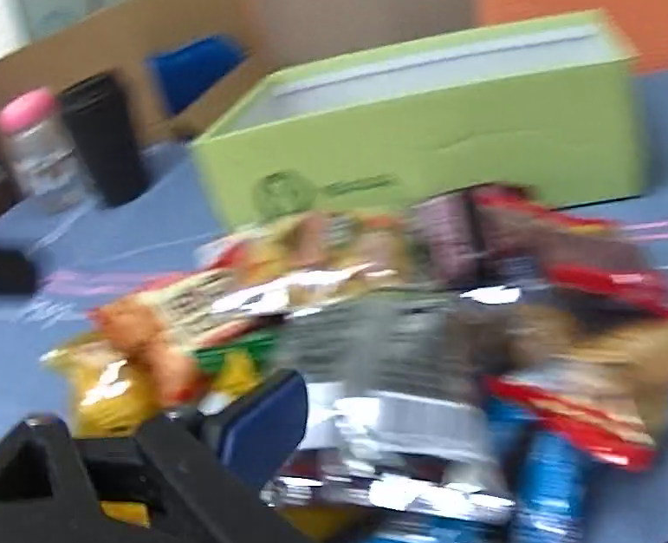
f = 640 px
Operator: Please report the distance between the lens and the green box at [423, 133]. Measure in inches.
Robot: Approx. 14.6 inches
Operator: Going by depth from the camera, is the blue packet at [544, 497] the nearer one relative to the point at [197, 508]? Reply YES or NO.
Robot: NO
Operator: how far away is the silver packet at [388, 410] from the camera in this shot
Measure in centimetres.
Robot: Approx. 19.0 centimetres
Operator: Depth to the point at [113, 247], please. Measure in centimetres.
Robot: Approx. 55.0 centimetres
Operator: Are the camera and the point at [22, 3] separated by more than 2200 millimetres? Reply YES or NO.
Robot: NO
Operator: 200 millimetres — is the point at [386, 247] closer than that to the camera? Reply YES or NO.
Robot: NO
